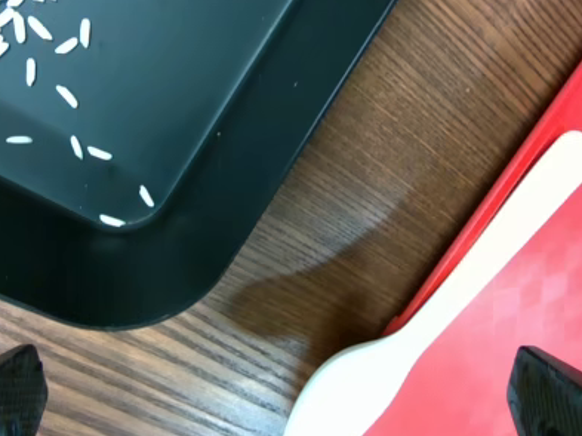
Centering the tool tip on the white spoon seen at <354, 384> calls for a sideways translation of 23 millimetres to the right.
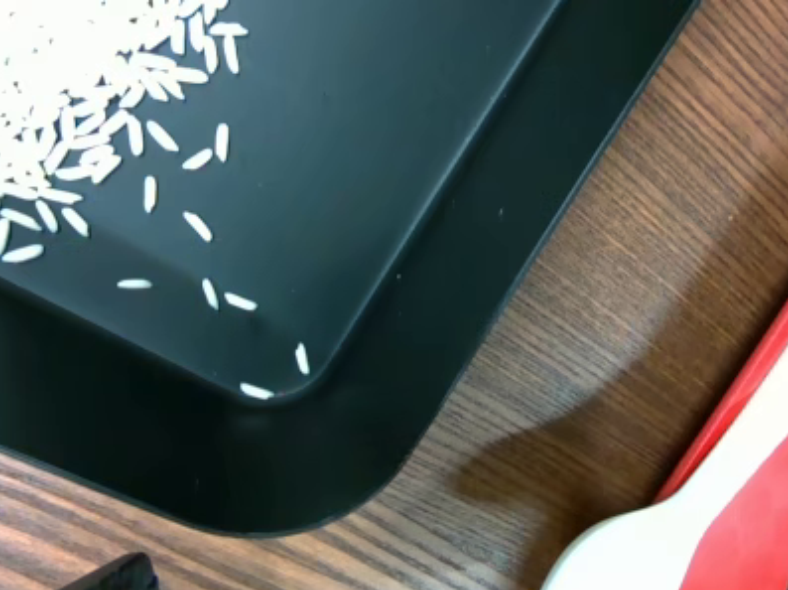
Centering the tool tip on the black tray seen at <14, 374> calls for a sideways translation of 73 millimetres to the left.
